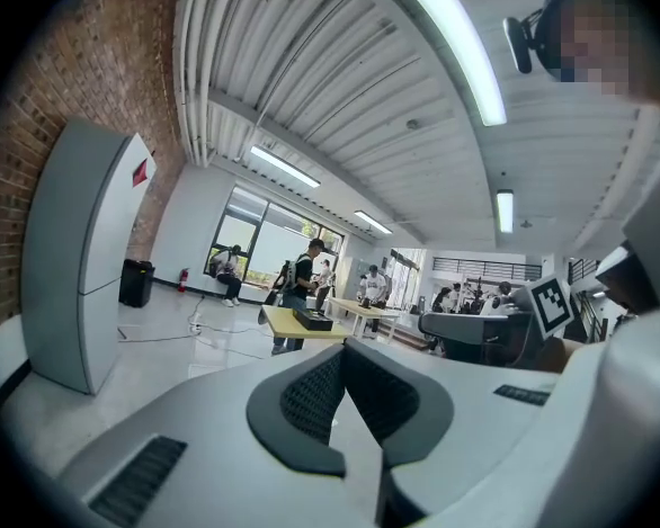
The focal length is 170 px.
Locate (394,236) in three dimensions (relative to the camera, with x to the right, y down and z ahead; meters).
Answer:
(1.953, -0.821, 4.909)

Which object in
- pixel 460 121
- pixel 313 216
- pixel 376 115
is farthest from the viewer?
pixel 313 216

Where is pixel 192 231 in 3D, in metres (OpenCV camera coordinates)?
(-2.787, -0.641, 2.950)

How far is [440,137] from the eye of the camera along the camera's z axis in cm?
139.2

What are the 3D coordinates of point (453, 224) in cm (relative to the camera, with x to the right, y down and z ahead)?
(265.5, -85.6, 312.0)

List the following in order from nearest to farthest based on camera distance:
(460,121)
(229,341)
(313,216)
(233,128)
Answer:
(460,121) < (229,341) < (233,128) < (313,216)

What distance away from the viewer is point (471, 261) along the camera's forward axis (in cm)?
428.6

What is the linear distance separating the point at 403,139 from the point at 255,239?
143.13 inches

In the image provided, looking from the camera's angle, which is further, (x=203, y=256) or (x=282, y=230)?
(x=282, y=230)

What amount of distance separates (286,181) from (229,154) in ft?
4.404

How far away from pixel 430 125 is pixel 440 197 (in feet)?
4.759

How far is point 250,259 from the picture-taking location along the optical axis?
12.865ft

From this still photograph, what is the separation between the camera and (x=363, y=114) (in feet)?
4.824

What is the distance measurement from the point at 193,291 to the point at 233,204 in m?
2.072

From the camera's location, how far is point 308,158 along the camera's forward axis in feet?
7.278

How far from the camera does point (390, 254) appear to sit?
524.4 centimetres

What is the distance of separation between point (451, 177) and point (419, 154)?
0.604 metres

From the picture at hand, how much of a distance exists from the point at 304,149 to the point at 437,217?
286.4cm

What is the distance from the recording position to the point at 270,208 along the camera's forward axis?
4.109 metres

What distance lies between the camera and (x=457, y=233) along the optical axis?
3.427m

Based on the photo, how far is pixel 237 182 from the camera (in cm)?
342.7

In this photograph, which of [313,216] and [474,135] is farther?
[313,216]

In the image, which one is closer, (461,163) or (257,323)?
(461,163)
